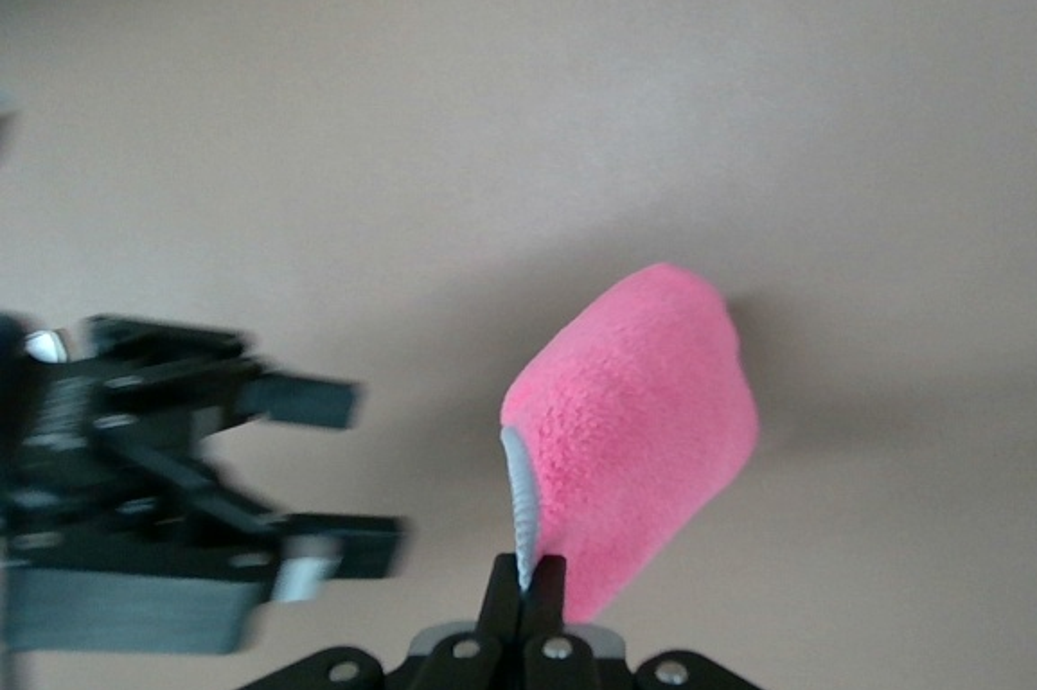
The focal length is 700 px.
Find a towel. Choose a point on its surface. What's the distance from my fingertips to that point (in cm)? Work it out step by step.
Where the fingertips would meet: pixel (533, 597), depth ~ 16.4 cm
Towel: pixel (638, 433), depth ~ 18.2 cm
Ahead = object depth - fingertip depth = 18.2 - 16.4 = 1.8 cm
Right of the fingertips ~ 2.6 cm
Down from the fingertips ~ -3.6 cm
Straight-line distance = sqrt(ahead**2 + right**2 + down**2) = sqrt(1.8**2 + 2.6**2 + (-3.6)**2) = 4.8 cm
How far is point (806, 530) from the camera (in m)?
0.538
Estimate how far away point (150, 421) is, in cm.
28.7
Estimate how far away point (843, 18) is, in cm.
47.4
